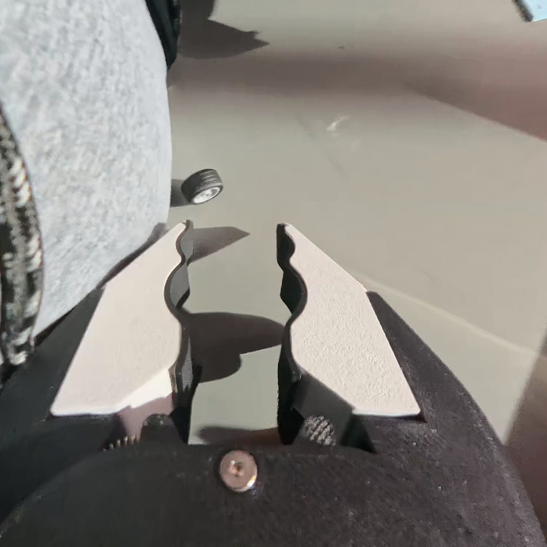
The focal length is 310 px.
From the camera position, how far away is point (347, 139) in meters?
0.17

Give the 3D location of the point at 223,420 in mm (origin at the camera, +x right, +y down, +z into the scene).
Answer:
(-24, 66, 144)

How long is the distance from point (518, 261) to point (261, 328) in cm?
12.5

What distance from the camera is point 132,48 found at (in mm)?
91

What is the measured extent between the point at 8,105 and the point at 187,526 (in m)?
0.08

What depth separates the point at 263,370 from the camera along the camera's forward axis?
0.489ft

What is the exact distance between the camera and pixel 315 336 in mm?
83

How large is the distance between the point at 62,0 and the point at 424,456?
0.12m

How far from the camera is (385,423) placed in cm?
6.7

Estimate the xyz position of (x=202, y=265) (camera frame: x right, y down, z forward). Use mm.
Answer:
(-38, -5, 159)

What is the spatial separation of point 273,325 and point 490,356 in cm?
9.6

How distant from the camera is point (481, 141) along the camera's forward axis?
0.17 meters

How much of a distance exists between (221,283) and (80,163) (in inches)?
3.69

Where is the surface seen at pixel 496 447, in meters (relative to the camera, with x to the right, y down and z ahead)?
(0.041, 0.032, 0.066)

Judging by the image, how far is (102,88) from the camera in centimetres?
7.7

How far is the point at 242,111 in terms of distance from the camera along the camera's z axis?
7.04 inches

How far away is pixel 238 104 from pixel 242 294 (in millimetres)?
114

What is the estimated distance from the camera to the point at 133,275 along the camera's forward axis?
95 millimetres
